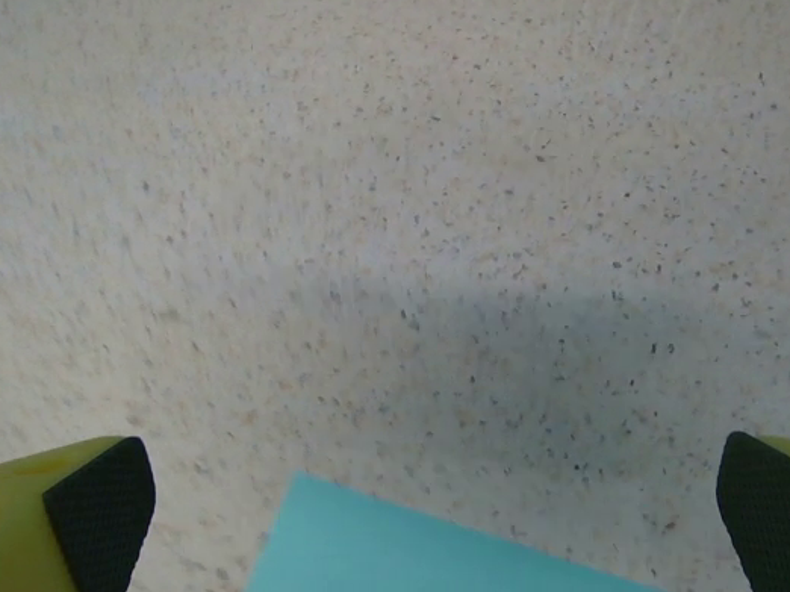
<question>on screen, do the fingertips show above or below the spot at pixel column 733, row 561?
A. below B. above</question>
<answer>B</answer>
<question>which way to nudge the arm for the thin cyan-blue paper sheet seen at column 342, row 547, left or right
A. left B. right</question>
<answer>A</answer>
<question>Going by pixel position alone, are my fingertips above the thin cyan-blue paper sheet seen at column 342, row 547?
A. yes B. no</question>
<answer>A</answer>
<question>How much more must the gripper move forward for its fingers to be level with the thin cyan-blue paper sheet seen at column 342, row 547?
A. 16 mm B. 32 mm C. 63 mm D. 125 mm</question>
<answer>C</answer>
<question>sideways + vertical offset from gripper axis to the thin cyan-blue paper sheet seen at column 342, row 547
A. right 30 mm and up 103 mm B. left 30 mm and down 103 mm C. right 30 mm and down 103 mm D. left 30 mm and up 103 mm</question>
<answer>B</answer>
